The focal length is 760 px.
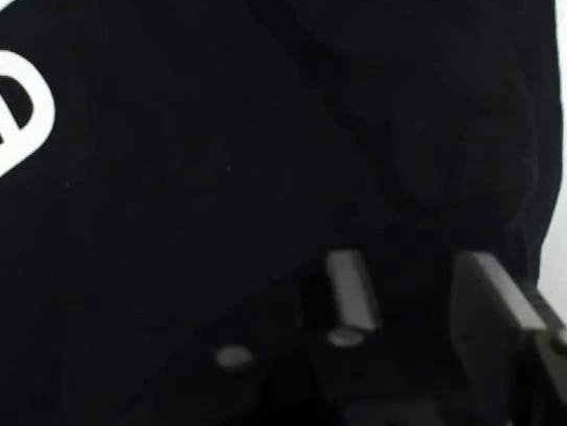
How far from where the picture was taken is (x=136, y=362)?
257 millimetres

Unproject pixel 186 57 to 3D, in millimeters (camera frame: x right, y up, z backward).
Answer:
(-31, 49, -243)

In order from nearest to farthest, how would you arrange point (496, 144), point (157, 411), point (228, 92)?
point (157, 411) → point (496, 144) → point (228, 92)

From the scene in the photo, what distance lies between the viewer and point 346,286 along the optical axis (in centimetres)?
15.3

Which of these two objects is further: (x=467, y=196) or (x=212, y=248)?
(x=212, y=248)

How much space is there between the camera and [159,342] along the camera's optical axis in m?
0.254

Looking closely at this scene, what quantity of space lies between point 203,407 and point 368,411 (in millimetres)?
24

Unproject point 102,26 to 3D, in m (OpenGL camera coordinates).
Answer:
(-0.059, 0.061, -0.249)

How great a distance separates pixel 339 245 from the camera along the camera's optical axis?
0.765ft

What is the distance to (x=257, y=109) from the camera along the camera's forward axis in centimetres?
23.9

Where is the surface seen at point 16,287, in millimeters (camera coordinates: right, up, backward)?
(-94, -26, -266)

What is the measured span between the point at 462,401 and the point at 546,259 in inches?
2.19

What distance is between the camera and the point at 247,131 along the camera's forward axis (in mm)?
240

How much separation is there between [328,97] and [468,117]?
1.65 inches

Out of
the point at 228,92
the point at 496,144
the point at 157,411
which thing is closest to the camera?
the point at 157,411

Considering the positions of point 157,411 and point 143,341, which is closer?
point 157,411

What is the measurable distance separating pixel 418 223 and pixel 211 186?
67 mm

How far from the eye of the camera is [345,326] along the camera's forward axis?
0.135 metres

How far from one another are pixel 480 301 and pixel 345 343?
3.8 cm

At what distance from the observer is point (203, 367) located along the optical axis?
118 millimetres

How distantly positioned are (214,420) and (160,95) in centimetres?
15.9

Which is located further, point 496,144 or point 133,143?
point 133,143

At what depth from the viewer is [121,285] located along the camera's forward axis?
256mm
